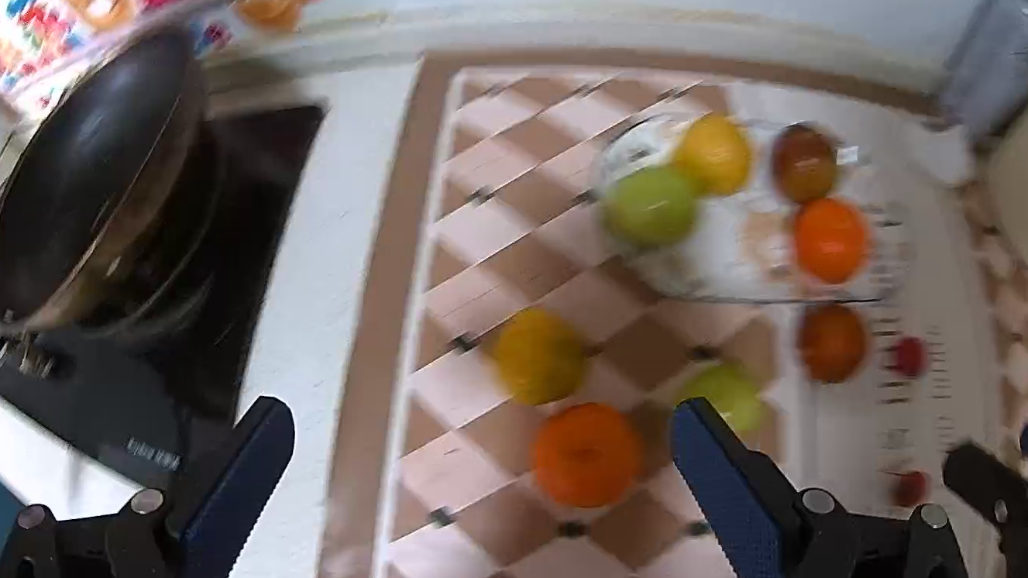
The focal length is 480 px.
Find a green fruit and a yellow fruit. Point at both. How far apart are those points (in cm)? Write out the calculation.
Green fruit: pixel (649, 206), depth ≈ 29.6 cm
Yellow fruit: pixel (713, 149), depth ≈ 30.0 cm
Offset across the image ≈ 6.9 cm
Depth offset = 30.0 − 29.6 = 0.4 cm
Total distance = √(offset across the image² + depth offset²) = √(6.9² + 0.4²) = 6.9 cm
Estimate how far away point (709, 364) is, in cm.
29.8
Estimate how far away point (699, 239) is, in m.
0.330
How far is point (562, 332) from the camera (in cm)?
27.8
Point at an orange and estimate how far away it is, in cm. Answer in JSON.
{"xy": [584, 454], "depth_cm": 24.4}
